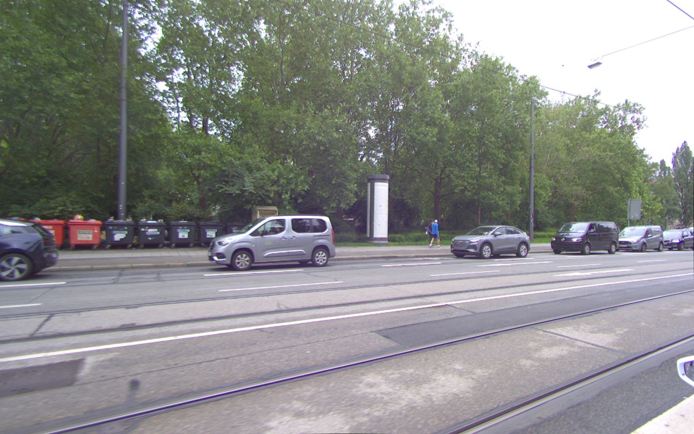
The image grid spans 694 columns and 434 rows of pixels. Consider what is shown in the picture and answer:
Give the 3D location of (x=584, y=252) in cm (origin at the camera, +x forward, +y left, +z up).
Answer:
(2012, -1326, -179)

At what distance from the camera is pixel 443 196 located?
38704 mm

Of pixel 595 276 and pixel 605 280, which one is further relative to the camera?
pixel 595 276

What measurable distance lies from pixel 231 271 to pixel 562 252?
18123mm

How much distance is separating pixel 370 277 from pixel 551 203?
4665 cm

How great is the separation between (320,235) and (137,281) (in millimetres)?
6109

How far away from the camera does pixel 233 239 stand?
11.4m

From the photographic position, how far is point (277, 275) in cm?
962

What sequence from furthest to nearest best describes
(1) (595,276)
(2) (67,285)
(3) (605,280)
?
(1) (595,276), (3) (605,280), (2) (67,285)

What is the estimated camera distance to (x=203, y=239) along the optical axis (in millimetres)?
18676

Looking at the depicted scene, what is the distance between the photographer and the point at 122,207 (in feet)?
58.6

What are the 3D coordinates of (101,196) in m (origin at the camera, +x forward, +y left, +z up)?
(20.25, 14.12, 1.26)

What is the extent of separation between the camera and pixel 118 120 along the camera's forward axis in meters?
17.8

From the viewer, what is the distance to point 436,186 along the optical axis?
1412 inches

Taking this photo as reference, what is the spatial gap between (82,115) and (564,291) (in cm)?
2147

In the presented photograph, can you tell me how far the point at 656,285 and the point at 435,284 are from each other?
18.6 feet

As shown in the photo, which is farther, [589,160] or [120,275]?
[589,160]

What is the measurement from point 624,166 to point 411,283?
51730mm

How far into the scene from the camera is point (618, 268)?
12253 millimetres

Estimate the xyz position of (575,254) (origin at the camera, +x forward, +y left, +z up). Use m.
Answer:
(18.48, -11.72, -1.73)

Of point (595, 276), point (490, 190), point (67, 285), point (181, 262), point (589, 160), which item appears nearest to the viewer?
point (67, 285)

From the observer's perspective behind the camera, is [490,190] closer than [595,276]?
No

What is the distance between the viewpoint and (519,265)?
12617mm
